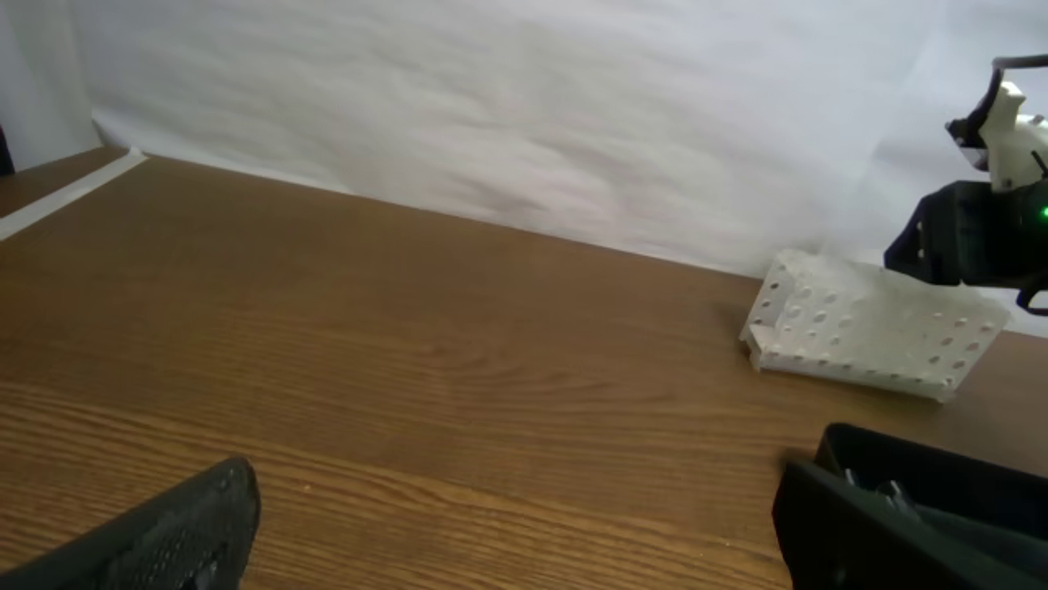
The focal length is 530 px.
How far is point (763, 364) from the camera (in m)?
0.463
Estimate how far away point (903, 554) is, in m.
0.065
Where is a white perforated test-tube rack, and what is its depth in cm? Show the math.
Location: (849, 322)
Edges: (864, 383), (885, 269)
Apparent span = sqrt((885 - 864)^2 + (383 - 269)^2) = 116 px
True span ≈ 10.1 cm
Distance from the camera = focal length * true span / apparent span = 530 * 10.1 / 116 = 46.1 cm
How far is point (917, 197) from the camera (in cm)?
56.6
